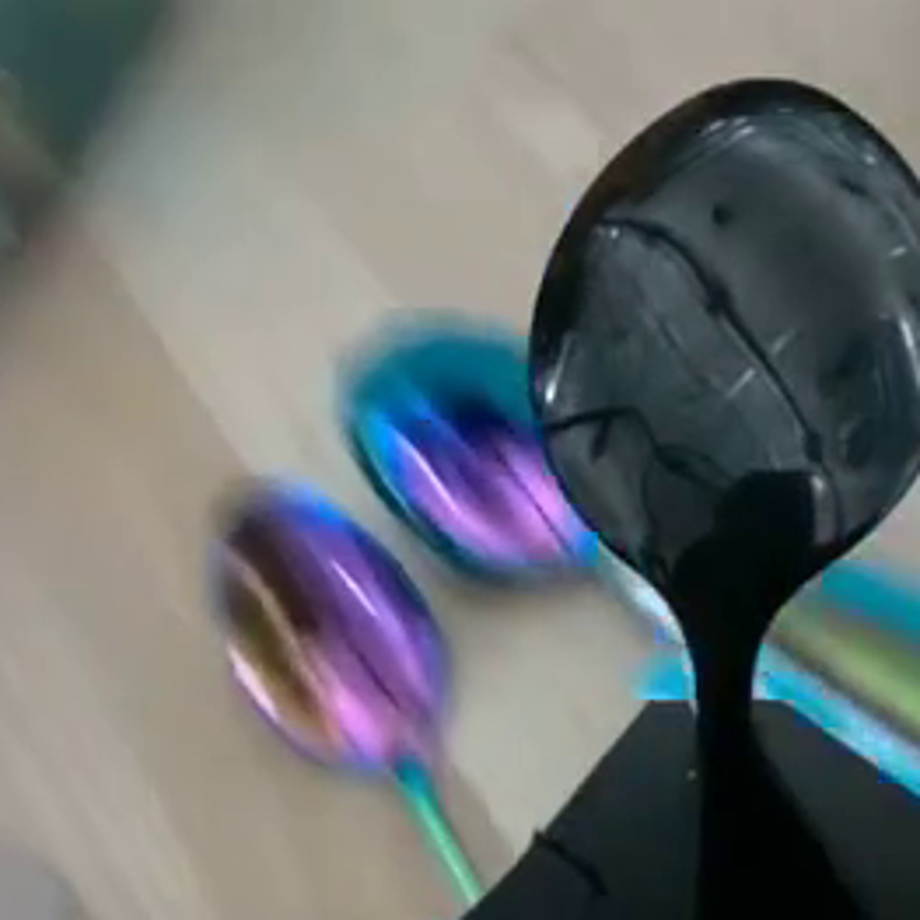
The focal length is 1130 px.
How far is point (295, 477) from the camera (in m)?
0.23
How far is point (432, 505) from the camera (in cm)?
20.6
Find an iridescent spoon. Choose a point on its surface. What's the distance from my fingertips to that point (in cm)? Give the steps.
Where the fingertips would meet: at (715, 744), depth ≈ 10.9 cm
Iridescent spoon: at (337, 648), depth ≈ 20.3 cm
Forward = object depth - fingertip depth = 20.3 - 10.9 = 9.4 cm
Right of the fingertips ≈ -5.9 cm
Down from the fingertips ≈ -0.1 cm
Distance = √(forward² + right² + down²) = √(9.4² + (-5.9)² + (-0.1)²) = 11.1 cm
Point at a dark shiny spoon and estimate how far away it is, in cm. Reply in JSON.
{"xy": [743, 334], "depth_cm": 9.3}
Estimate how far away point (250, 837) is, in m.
0.20
